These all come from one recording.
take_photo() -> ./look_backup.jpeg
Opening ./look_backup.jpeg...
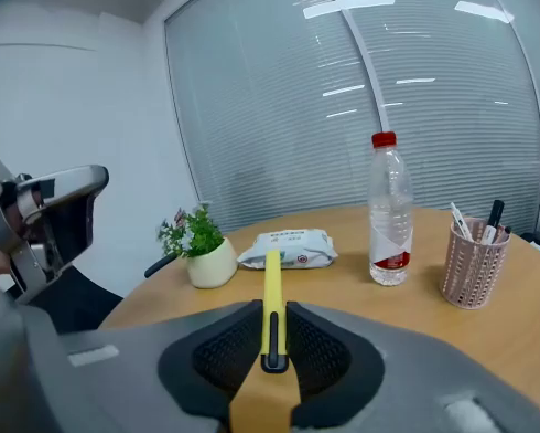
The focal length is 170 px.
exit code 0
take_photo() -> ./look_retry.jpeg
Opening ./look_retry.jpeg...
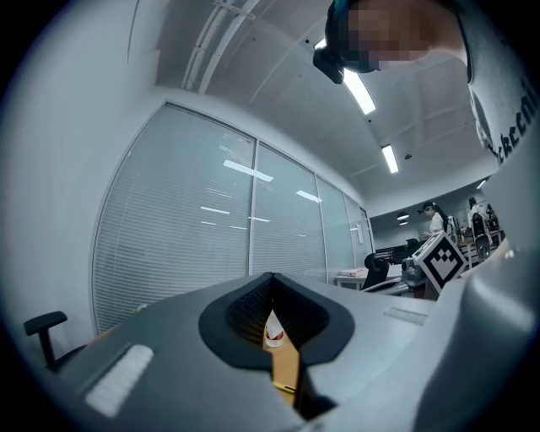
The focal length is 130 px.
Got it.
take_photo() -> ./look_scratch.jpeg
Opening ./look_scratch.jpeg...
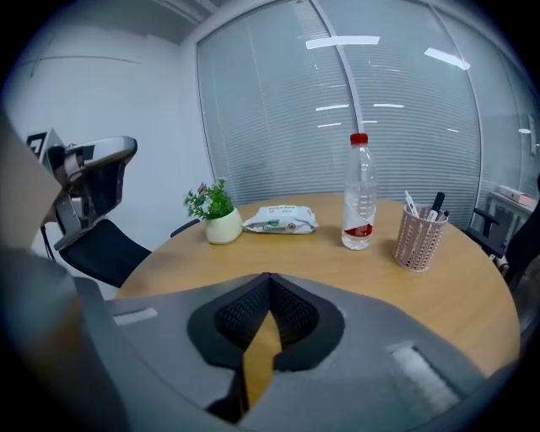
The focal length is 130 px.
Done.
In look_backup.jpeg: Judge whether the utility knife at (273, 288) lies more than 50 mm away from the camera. Yes.
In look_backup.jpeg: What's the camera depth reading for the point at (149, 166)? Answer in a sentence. The depth of the point at (149, 166) is 947 mm.
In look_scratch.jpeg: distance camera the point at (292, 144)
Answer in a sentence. The camera's distance to the point at (292, 144) comes out to 693 mm.
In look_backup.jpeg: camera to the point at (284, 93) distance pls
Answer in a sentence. In camera coordinates, the point at (284, 93) has a depth of 659 mm.
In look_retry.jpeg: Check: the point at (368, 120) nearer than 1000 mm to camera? No.
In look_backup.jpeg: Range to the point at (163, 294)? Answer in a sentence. From the lens, the point at (163, 294) is about 341 mm away.
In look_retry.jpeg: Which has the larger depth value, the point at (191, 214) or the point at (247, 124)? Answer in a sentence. Ranking the point at (191, 214) and the point at (247, 124) by depth, the farther comes out as the point at (247, 124).
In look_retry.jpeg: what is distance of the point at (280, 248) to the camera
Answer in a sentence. Seen from the camera, the point at (280, 248) lies at a depth of 1139 mm.
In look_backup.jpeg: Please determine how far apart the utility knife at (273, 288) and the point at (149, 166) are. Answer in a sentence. The straight-line distance between the utility knife at (273, 288) and the point at (149, 166) is 1215 mm.
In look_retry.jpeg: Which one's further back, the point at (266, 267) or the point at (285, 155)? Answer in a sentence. When the point at (266, 267) and the point at (285, 155) are compared by camera distance, the farther is the point at (285, 155).
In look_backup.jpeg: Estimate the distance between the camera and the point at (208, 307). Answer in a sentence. The z-distance from the camera to the point at (208, 307) is 275 mm.
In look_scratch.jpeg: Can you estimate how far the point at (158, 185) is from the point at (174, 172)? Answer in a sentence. The straight-line distance between the point at (174, 172) and the point at (158, 185) is 170 mm.
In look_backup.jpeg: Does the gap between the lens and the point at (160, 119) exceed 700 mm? Yes.
